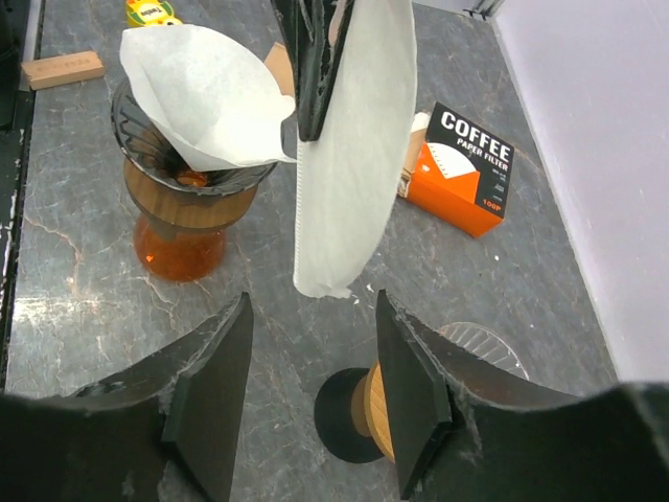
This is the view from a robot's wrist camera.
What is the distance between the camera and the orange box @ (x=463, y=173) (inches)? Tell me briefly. The depth is 22.6 in.
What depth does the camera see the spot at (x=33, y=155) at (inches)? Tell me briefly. Roughly 17.2 in.
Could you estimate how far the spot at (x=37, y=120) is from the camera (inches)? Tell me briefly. About 17.7 in from the camera.
